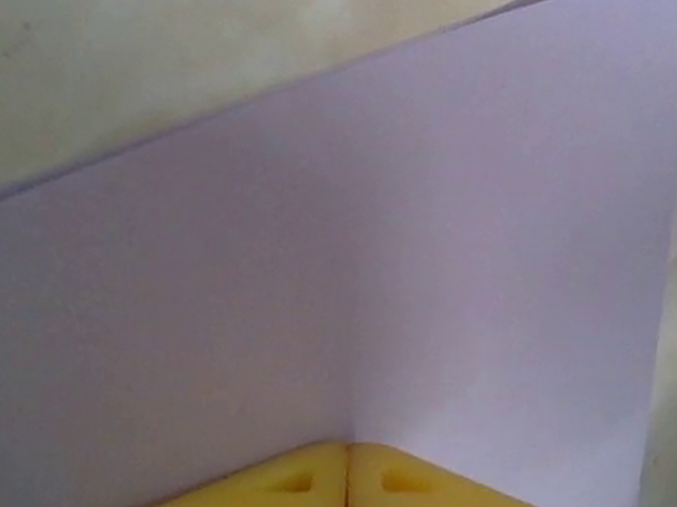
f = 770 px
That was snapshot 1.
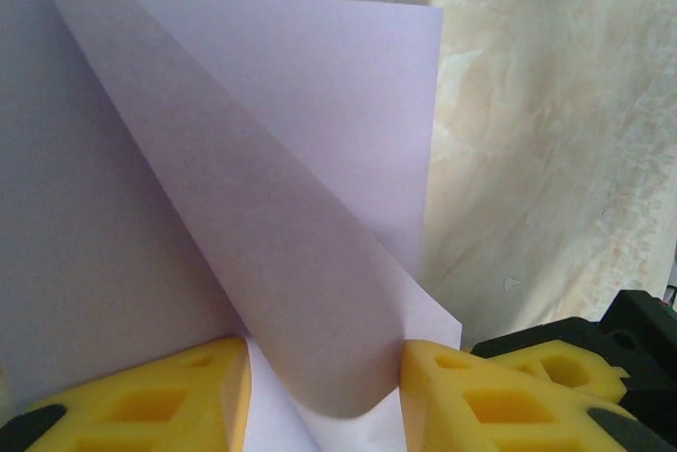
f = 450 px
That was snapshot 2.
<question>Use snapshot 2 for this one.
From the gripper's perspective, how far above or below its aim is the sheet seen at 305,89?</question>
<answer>0.052 metres up.</answer>
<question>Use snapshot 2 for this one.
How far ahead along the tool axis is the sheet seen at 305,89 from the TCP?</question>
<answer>Around 0.020 metres.</answer>
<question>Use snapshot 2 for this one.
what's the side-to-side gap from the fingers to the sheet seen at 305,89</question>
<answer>0.004 metres to the left.</answer>
